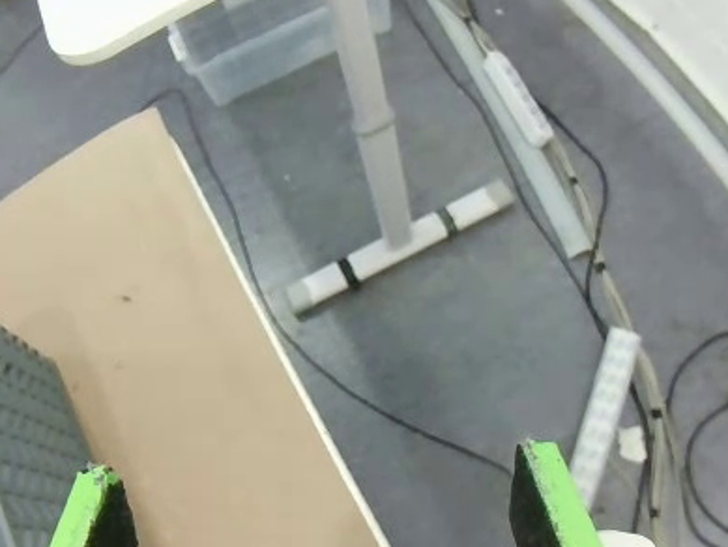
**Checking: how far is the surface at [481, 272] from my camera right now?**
141.7 cm.

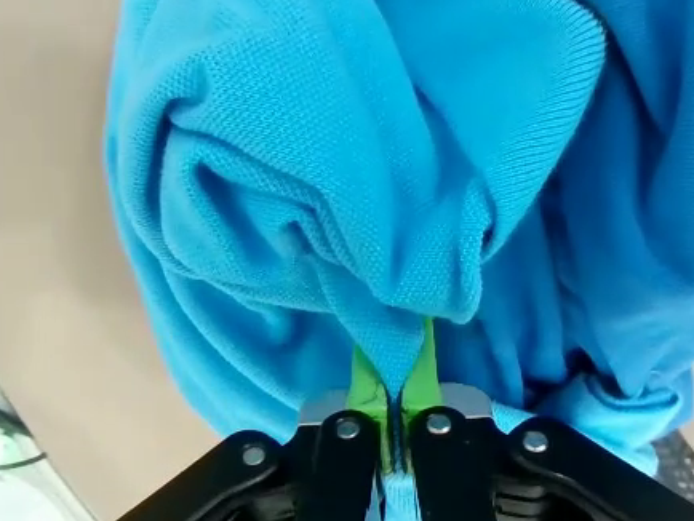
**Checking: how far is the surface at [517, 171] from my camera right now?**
10.8 cm.

